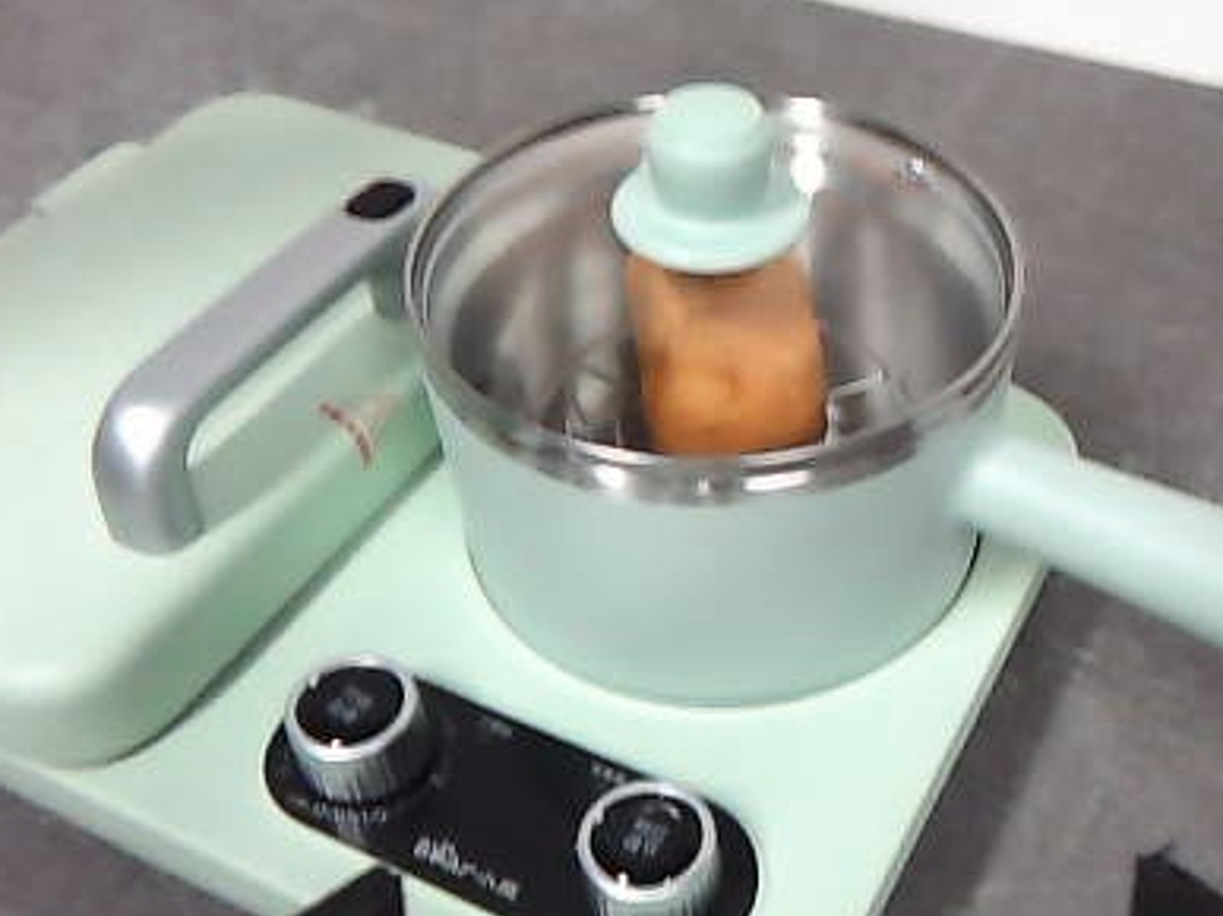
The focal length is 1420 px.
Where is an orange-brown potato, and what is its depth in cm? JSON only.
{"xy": [725, 358], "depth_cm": 35.9}
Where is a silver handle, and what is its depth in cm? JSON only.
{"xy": [260, 314], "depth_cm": 38.2}
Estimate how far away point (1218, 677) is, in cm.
45.6
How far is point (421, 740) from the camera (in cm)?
35.9
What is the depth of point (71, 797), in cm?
37.1
